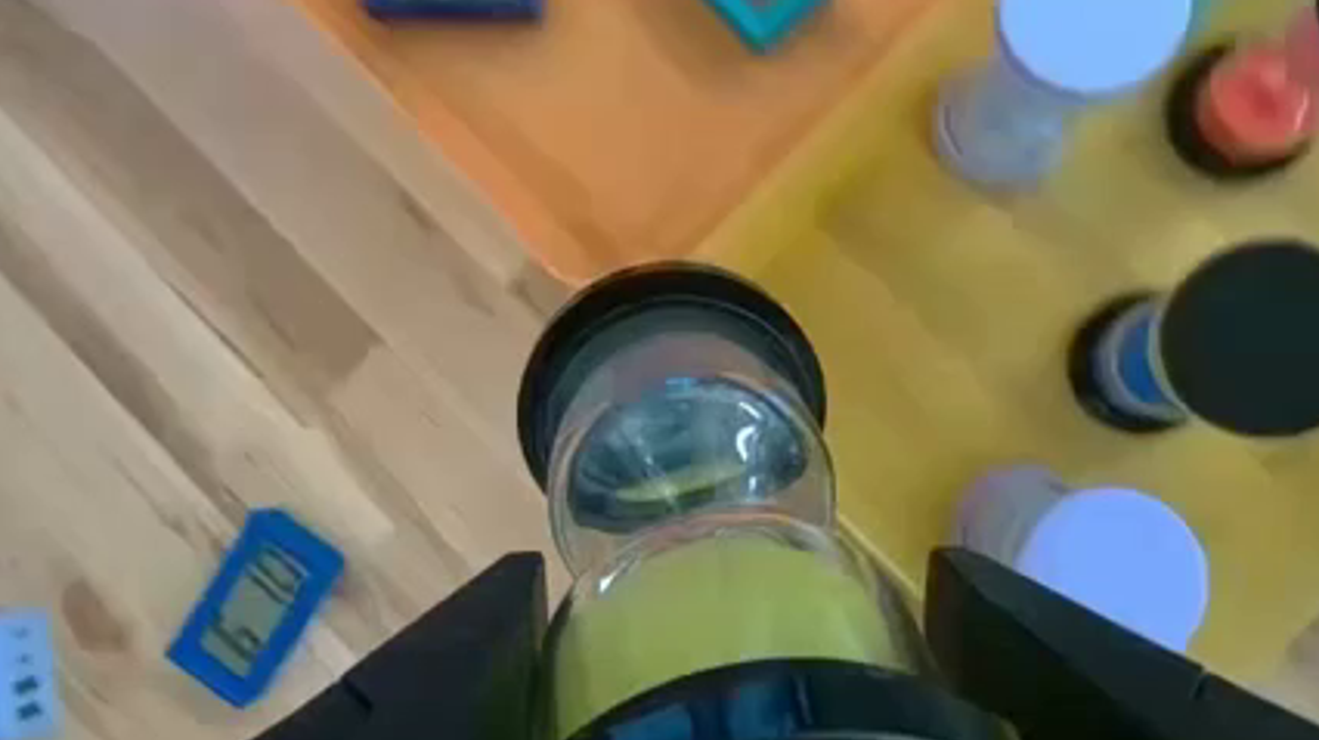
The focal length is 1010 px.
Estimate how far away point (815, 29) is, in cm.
34.0
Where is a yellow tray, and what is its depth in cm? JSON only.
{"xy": [939, 286], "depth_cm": 33.5}
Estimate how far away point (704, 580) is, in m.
0.09
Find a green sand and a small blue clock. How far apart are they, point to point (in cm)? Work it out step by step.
Green sand: at (735, 599), depth: about 8.2 cm
Small blue clock: at (280, 571), depth: about 35.0 cm
Difference in the image plane: about 14.4 cm
Depth difference = 35.0 - 8.2 = 26.8 cm
Total distance = sqrt(difference in the image plane^2 + depth difference^2) = sqrt(14.4^2 + 26.8^2) = 30.4 cm
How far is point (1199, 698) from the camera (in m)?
0.07
